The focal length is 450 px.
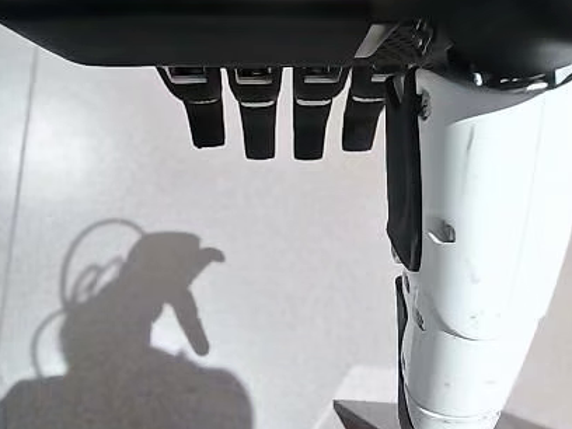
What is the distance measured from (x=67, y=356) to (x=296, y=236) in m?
0.324

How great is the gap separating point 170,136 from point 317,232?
25.7 cm

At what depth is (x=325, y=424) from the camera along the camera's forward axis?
0.589 metres

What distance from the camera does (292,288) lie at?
0.635 metres

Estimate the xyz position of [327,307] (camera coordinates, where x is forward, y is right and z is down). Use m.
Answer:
(0.639, 0.057, 0.129)

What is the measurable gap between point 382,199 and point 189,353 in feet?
1.206

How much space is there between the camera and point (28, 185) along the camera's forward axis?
22.93 inches

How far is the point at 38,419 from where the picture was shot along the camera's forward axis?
51.2 cm

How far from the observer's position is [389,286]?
0.676 m

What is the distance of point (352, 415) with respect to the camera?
1.825 feet

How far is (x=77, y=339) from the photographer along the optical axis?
0.544 m

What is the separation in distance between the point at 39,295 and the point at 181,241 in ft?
0.576

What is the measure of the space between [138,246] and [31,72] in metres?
0.294

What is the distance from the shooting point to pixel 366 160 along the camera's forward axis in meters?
0.739

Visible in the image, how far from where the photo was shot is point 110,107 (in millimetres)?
644

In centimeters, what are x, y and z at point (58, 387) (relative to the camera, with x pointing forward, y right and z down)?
(52.5, -25.7, 19.4)

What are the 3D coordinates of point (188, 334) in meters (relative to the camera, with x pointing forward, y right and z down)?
(0.578, -0.122, 0.149)

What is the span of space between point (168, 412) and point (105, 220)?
0.249 meters
